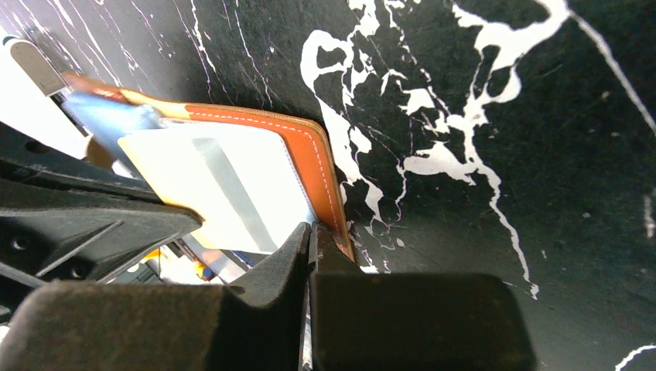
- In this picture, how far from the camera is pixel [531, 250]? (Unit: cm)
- It's 8.0 centimetres away.
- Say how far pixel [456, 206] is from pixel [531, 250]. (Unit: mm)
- Roughly 20 millimetres.
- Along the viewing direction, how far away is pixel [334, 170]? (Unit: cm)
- About 11.6 centimetres from the camera.
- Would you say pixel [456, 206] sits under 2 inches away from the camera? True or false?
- false
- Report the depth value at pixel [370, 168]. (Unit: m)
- 0.102 metres.
